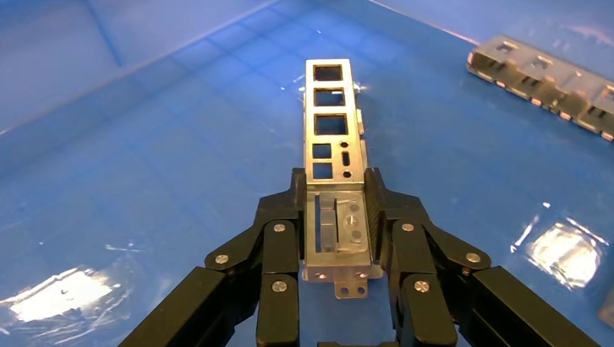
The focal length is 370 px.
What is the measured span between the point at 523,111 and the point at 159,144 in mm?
206

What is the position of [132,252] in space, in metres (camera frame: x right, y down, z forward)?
(-0.081, 0.036, 0.170)

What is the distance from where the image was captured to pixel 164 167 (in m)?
0.198

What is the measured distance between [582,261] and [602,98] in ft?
0.306

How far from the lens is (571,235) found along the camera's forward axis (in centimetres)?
15.9

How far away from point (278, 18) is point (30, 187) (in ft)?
0.631

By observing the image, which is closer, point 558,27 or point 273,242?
point 273,242

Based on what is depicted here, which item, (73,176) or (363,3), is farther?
(363,3)

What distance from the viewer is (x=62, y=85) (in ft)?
0.752

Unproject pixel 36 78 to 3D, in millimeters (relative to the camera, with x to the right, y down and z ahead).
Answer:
(-159, -56, 218)

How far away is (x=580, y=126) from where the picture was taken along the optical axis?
19.5 cm

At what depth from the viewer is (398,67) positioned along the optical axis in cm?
23.3

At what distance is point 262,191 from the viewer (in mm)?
185

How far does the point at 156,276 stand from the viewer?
0.534 feet

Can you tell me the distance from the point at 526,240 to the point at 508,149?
0.171 feet

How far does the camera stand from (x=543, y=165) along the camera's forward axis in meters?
0.182

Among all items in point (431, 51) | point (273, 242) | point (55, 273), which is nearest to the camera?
point (273, 242)

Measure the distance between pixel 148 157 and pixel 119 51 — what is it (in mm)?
87

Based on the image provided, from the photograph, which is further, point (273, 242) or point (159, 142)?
point (159, 142)

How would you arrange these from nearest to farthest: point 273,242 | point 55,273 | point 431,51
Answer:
point 273,242, point 55,273, point 431,51

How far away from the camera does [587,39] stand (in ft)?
0.649

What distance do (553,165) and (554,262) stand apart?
0.179ft

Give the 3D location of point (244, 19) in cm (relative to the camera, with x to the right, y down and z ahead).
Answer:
(-4.6, -11.5, 27.7)
